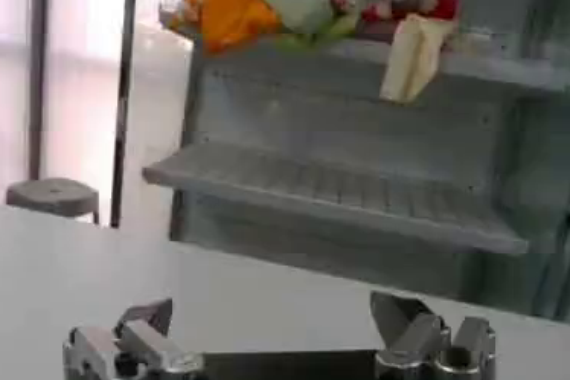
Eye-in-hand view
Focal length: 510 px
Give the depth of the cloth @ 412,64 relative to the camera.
approximately 105.4 centimetres
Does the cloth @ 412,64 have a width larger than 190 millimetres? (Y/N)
N
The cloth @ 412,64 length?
approximately 18.0 centimetres
